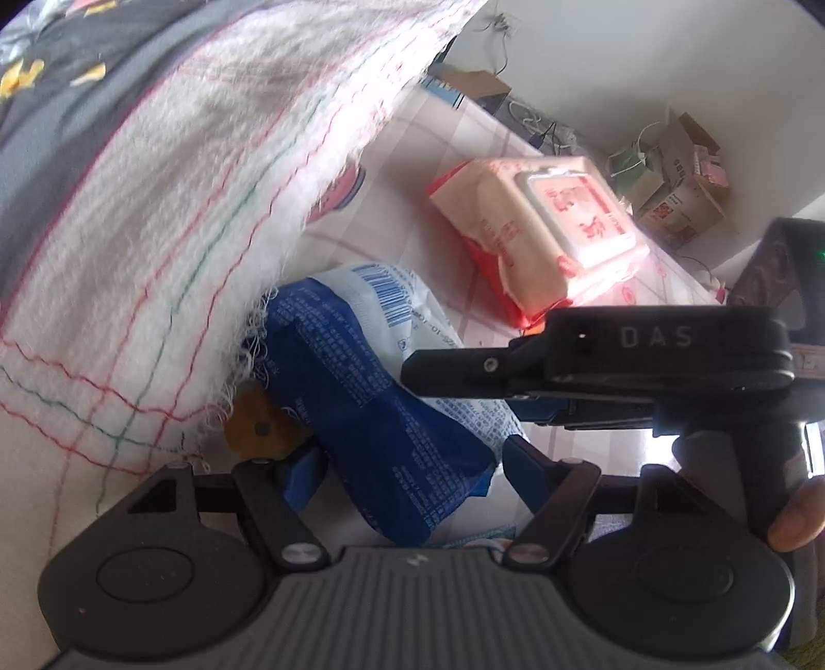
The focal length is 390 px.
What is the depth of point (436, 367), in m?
0.140
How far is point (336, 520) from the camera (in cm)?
16.6
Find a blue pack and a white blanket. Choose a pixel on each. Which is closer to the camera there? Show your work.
Blue pack: at (372, 391), depth ~ 14.1 cm
White blanket: at (170, 247), depth ~ 11.3 cm
Depths: 11.3 < 14.1
Closer to the camera: white blanket
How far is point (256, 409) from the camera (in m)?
0.165
